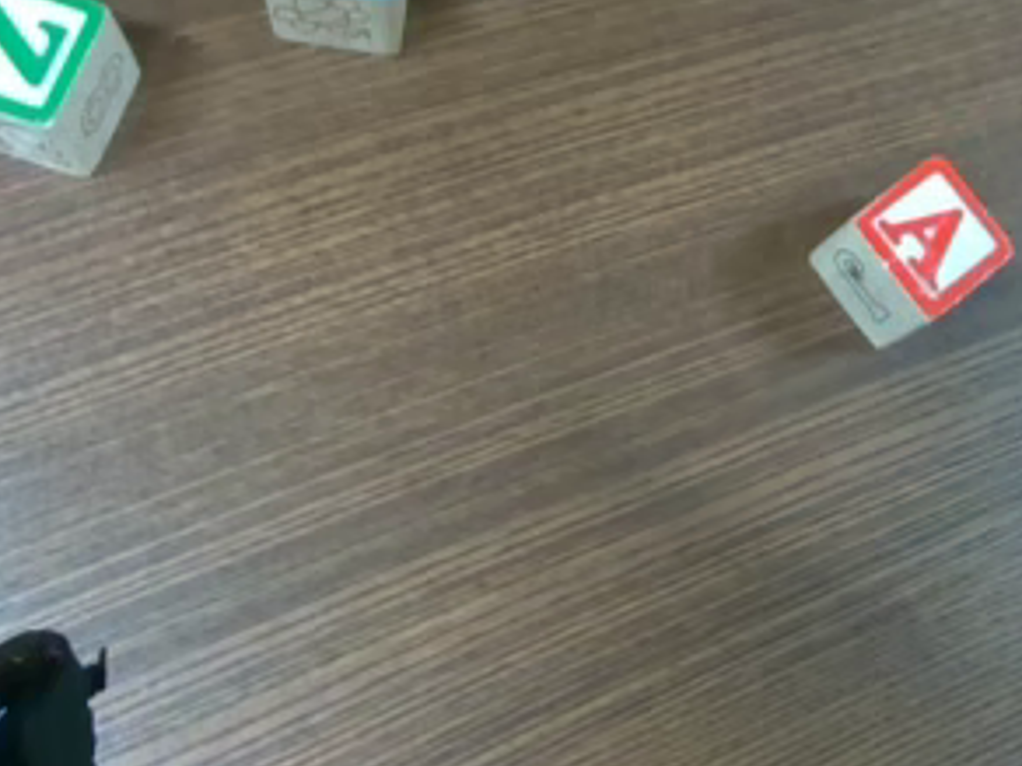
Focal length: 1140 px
The red-faced cube @ 918,250: how wide?
=> approx. 28 millimetres
Give me the range from the camera to the red-faced cube @ 918,250.
=> approx. 254 millimetres
How long is the red-faced cube @ 918,250, measured along its longest visible side?
=> approx. 40 millimetres
